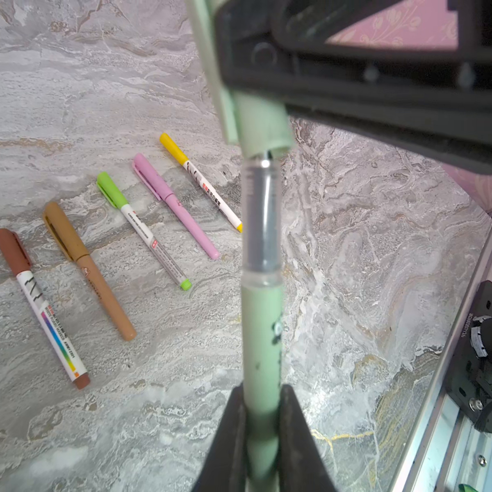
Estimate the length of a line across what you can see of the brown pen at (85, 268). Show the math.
True size ≈ 13.7 cm
Endpoints: (46, 205), (130, 340)
Size in pixels = √((130 - 46)² + (340 - 205)²) = 159 px
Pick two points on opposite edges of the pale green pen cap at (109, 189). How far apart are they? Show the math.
True size ≈ 3.9 cm
Endpoints: (98, 174), (121, 206)
Size in pixels = √((121 - 98)² + (206 - 174)²) = 39 px
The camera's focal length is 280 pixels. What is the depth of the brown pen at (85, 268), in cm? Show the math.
Distance = focal length × true size / size in pixels = 280 × 13.7 / 159 = 24.1 cm
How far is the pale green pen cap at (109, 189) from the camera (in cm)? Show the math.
Distance = focal length × true size / size in pixels = 280 × 3.9 / 39 = 28.0 cm
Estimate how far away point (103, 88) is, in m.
0.335
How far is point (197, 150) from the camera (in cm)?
34.5
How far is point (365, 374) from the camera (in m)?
0.301
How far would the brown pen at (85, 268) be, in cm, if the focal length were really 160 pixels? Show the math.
Distance = focal length × true size / size in pixels = 160 × 13.7 / 159 = 13.8 cm
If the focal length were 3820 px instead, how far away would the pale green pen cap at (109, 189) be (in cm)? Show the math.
Distance = focal length × true size / size in pixels = 3820 × 3.9 / 39 = 382.0 cm
